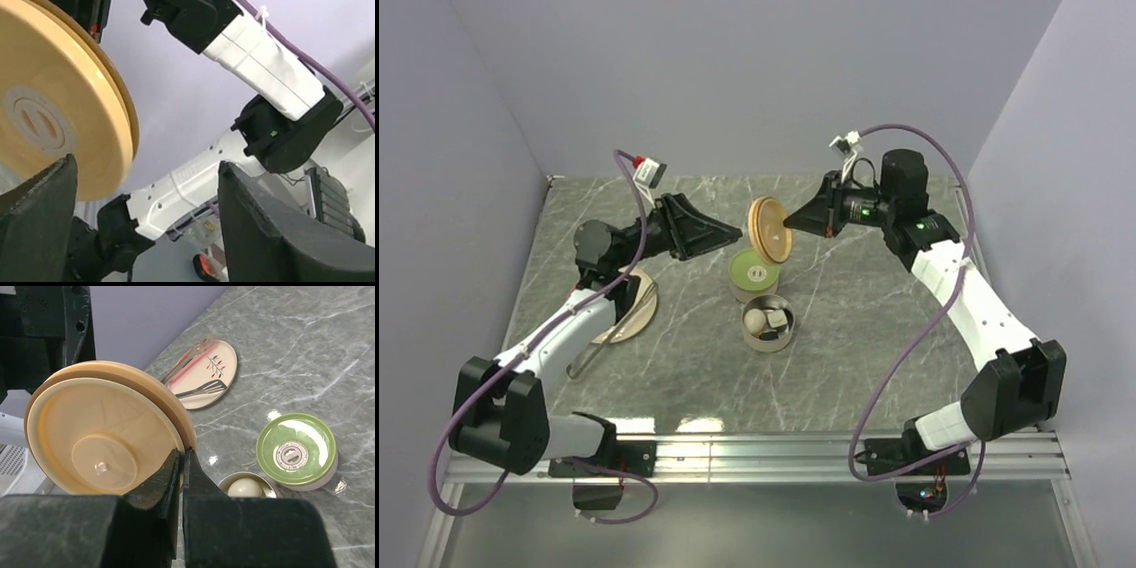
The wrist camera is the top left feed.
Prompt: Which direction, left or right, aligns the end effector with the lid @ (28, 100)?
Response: Left

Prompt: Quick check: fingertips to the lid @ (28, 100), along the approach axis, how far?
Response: 0.042 meters

